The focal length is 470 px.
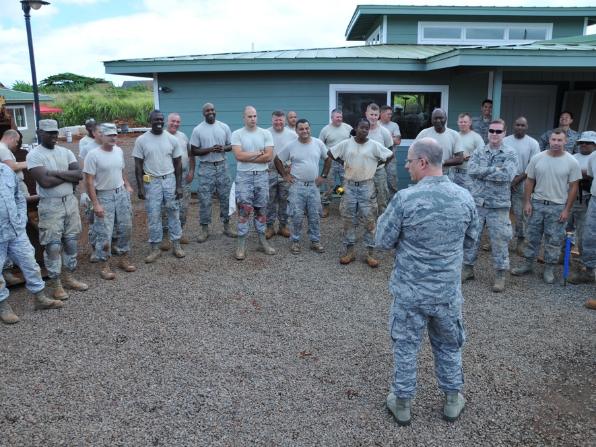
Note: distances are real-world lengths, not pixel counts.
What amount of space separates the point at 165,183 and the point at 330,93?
458 cm

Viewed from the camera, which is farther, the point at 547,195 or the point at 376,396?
the point at 547,195

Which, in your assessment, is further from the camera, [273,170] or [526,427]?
[273,170]

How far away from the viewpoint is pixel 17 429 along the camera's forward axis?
10.3 ft

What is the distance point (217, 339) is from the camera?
4.30 m

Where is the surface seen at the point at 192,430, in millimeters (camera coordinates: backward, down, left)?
(-3095, 1343, 685)

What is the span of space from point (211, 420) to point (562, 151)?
4.79 metres

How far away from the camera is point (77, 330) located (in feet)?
14.8

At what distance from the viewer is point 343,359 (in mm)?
3940

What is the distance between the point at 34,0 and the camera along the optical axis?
10.1 m

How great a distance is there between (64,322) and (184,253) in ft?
6.97

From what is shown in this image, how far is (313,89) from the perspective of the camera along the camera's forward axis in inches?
376

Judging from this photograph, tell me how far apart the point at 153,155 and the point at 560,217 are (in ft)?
16.4

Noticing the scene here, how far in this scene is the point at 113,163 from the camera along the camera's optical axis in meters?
5.72

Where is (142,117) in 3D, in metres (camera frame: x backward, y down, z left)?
(-32.57, -7.22, 10.58)

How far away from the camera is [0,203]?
4.56m

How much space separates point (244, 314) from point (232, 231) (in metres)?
3.00

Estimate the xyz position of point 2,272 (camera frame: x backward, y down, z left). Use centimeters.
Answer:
(-495, 50, 304)

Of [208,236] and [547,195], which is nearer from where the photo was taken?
[547,195]

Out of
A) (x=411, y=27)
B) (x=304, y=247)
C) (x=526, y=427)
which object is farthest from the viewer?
(x=411, y=27)

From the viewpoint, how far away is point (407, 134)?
9.81m

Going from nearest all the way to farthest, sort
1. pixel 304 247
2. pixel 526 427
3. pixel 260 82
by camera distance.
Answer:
pixel 526 427 → pixel 304 247 → pixel 260 82

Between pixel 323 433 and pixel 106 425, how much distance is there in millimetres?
1432
